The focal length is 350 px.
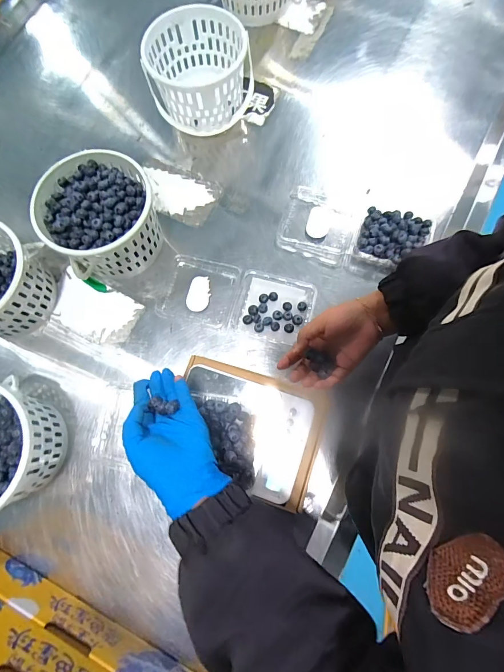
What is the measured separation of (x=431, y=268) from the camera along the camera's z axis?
387 millimetres

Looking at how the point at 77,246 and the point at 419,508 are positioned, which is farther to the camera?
the point at 77,246

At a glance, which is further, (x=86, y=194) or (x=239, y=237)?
(x=239, y=237)

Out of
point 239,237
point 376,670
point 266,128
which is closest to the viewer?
point 376,670

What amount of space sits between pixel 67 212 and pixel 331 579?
0.581 metres

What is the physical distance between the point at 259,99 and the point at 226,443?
677mm

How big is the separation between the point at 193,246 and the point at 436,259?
39.4cm

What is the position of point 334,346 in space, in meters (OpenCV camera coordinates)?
(0.105, 0.013, 0.444)

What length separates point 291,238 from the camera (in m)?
0.615

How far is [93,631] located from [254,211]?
677mm

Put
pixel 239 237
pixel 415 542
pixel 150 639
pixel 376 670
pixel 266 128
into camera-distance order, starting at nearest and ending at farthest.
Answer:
pixel 415 542, pixel 376 670, pixel 150 639, pixel 239 237, pixel 266 128

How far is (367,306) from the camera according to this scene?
41.9cm

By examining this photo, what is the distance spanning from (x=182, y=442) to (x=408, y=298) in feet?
0.967

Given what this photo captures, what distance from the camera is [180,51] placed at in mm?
668

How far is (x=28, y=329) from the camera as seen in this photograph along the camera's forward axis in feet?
1.957

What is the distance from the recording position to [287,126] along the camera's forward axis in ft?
2.328

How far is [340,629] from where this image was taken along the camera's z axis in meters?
0.264

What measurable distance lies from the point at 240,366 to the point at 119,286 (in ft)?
0.862

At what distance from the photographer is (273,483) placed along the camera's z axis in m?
0.460

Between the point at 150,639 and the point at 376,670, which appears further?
the point at 150,639

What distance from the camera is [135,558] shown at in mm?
508

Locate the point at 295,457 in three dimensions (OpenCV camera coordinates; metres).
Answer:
(0.059, 0.165, 0.472)

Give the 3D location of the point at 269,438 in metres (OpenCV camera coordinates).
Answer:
(0.024, 0.138, 0.472)
